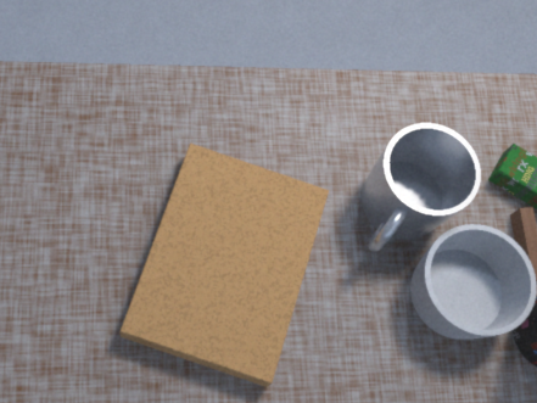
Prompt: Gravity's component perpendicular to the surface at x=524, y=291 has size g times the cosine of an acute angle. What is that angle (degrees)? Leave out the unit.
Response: 84

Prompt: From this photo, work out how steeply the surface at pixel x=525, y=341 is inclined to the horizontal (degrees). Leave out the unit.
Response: 90

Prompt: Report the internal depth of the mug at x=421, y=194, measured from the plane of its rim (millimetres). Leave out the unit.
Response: 64

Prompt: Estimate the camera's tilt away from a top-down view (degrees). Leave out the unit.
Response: 23

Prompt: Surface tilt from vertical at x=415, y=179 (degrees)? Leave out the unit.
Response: 90

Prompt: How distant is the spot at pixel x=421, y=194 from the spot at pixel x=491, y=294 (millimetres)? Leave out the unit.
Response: 106

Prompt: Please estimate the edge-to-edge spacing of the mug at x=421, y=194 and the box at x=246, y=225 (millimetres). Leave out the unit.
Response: 34

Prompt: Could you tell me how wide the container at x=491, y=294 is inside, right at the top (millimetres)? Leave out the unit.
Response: 84

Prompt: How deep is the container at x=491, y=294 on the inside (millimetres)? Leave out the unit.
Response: 41

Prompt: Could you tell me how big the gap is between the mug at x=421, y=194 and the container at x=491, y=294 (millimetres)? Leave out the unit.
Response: 8

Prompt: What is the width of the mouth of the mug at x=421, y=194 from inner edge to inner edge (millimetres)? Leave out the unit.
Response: 73

